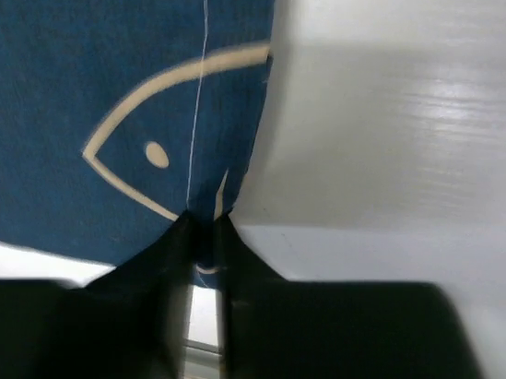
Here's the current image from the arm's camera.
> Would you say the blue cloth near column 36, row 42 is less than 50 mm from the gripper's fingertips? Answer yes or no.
no
